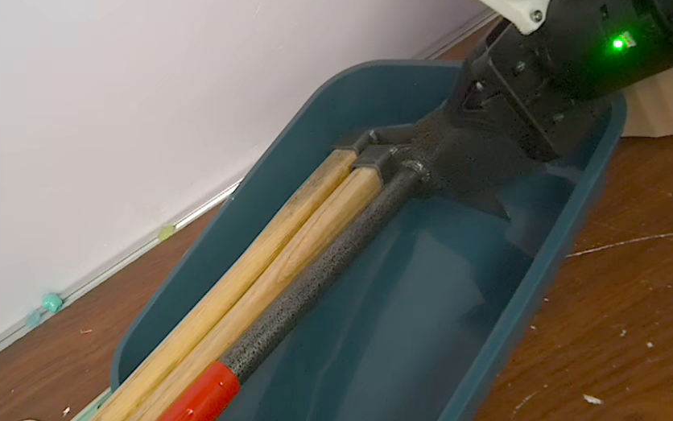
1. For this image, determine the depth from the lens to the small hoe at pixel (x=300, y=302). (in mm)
about 361 mm
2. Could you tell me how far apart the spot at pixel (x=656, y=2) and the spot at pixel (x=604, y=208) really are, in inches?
about 7.5 in
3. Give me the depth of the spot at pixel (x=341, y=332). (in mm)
about 416 mm
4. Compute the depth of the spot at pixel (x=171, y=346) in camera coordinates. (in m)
about 0.366 m
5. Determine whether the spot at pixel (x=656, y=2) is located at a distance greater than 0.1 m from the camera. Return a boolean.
true
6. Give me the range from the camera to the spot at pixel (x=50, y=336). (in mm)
about 535 mm
